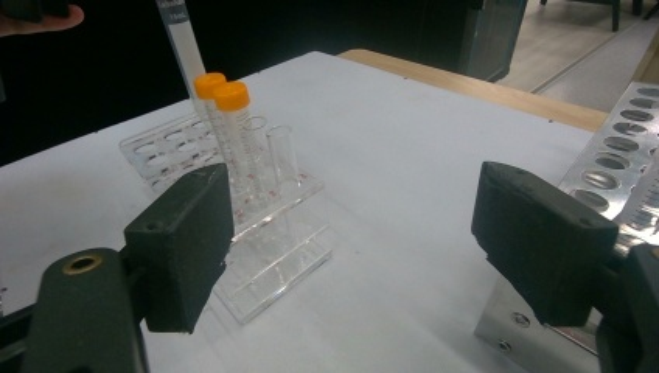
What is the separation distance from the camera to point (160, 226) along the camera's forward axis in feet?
0.22

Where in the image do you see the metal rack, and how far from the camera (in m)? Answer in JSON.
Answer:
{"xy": [620, 163], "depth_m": 0.200}

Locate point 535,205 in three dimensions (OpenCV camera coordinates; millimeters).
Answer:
(48, 5, 78)

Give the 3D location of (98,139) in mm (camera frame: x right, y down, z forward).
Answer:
(-284, -58, 414)

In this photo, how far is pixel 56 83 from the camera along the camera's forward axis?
61.2cm

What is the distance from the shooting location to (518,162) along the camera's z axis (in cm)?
32.6

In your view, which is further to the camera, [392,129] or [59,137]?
[59,137]

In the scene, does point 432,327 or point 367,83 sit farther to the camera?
point 367,83

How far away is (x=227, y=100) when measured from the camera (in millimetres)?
201

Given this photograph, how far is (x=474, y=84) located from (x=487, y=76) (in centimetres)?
147.1

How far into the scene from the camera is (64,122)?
2.109 ft

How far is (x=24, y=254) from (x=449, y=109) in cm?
44.6

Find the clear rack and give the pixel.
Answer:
[233, 202]

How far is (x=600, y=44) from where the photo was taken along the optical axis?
7.958 ft

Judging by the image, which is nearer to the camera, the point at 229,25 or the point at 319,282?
the point at 319,282

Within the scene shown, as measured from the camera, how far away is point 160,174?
0.773 ft

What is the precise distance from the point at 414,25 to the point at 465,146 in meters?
1.16

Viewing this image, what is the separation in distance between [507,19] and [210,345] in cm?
194.0

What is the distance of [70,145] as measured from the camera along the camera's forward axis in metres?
0.40
